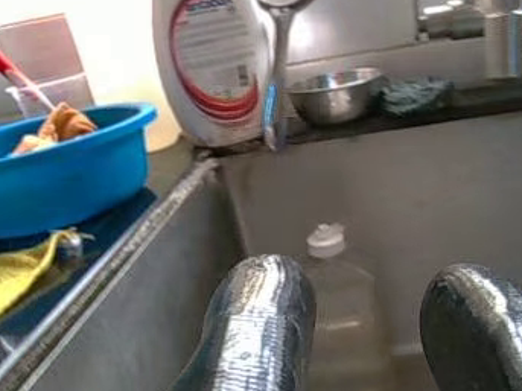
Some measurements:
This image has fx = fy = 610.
Since the small bowl at [337, 98] won't move, the faucet at [502, 11] must go to the left in the image to meet it.
Compared with the faucet at [502, 11], the bottle at [350, 368] is, in distance from the camera, farther.
If the bottle at [350, 368] were picked up and set down at the faucet at [502, 11], it would have traveled across the image to the right.
the depth move for the small bowl at [337, 98] to reach the faucet at [502, 11], relative to the camera, is closer
In image terms, the vertical direction the faucet at [502, 11] must move to reach the bottle at [350, 368] is down.
